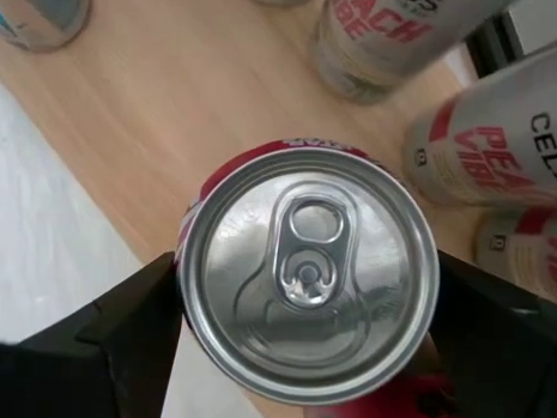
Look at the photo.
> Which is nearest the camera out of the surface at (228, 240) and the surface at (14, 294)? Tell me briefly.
I'd say the surface at (228, 240).
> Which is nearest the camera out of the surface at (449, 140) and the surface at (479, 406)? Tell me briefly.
I'd say the surface at (479, 406).
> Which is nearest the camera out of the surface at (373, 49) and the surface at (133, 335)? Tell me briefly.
I'd say the surface at (133, 335).
